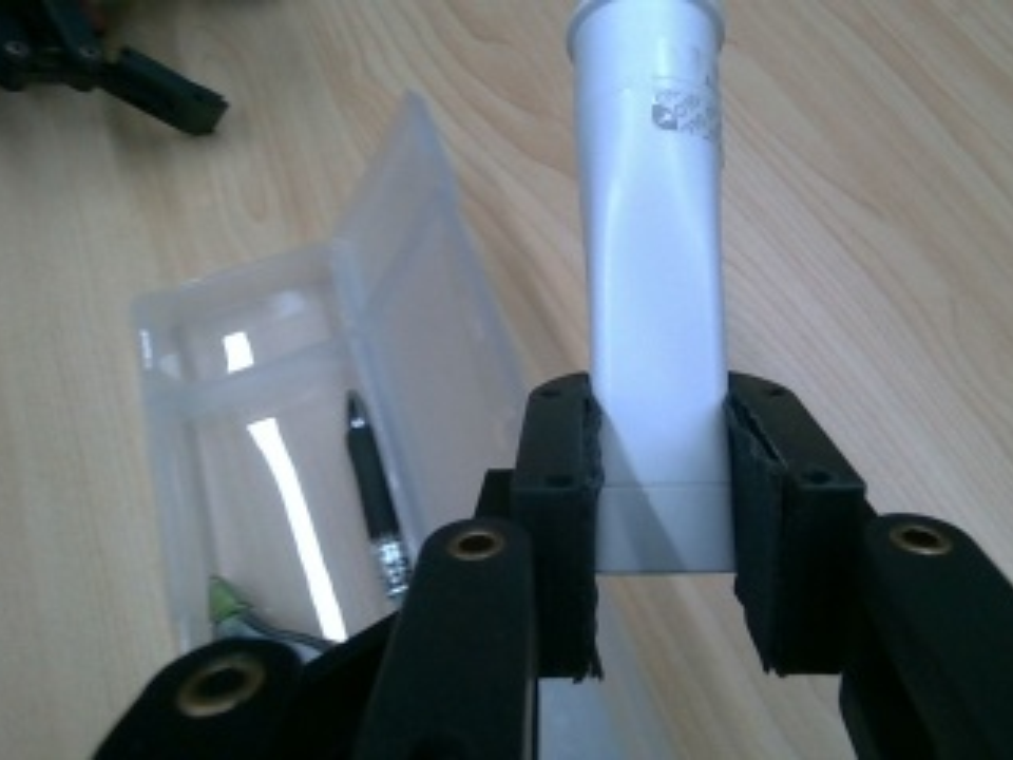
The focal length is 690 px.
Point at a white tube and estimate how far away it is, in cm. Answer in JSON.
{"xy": [653, 270], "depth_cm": 10.1}
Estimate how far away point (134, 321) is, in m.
0.26
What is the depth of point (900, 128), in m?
0.30
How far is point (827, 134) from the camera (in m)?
0.30
